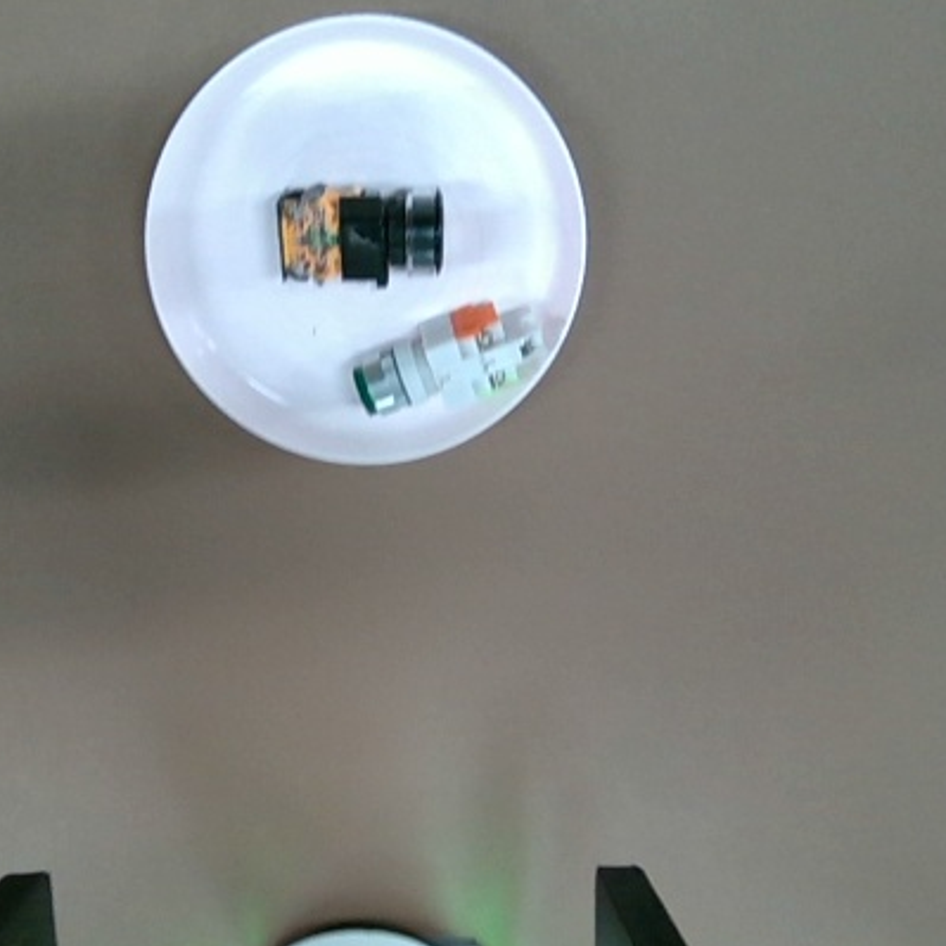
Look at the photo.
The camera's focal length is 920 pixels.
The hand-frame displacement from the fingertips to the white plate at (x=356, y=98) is 0.002m to the right, 0.215m up and 0.226m forward.
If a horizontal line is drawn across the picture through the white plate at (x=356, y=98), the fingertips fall below it.
